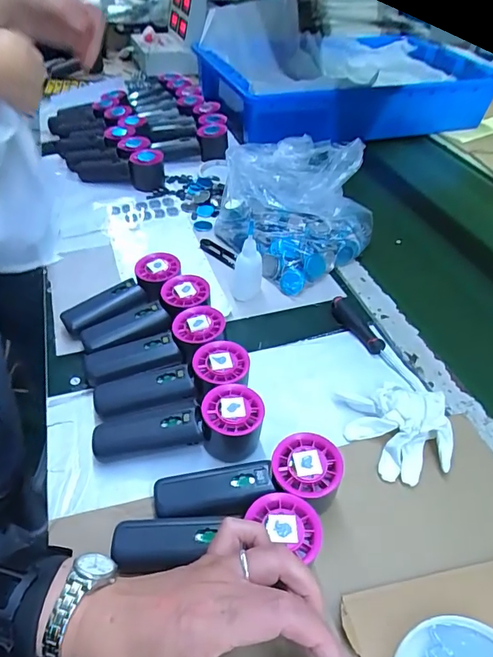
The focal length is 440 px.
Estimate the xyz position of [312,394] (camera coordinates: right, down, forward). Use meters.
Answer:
(0.070, 0.072, 0.478)

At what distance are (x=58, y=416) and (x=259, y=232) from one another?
0.377 m

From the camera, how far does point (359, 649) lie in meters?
0.304

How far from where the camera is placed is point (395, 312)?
0.596m

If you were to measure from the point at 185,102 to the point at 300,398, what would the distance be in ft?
2.632

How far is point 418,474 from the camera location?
1.348ft

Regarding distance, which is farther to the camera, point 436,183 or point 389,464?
point 436,183

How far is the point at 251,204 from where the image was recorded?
67.3 centimetres

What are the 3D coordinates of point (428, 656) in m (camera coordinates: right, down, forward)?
(0.128, 0.231, 0.305)

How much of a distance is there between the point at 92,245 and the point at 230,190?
0.768 feet

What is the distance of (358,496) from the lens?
1.296 ft

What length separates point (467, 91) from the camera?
1028 millimetres

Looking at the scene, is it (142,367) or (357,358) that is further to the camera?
(357,358)

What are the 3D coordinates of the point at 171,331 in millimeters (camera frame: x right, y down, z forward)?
(-82, 4, 478)

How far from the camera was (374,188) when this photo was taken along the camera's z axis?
949 mm

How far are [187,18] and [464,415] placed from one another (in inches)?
49.45

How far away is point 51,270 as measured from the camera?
2.049 feet

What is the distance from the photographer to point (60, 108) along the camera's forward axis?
3.348 feet

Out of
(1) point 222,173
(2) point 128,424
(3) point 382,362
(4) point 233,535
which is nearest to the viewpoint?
(4) point 233,535

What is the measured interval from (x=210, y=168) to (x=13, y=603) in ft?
2.556

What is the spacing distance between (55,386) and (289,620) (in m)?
0.355

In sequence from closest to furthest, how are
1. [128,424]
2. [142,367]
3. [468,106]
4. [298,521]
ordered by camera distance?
[298,521], [128,424], [142,367], [468,106]

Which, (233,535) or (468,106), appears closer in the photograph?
(233,535)
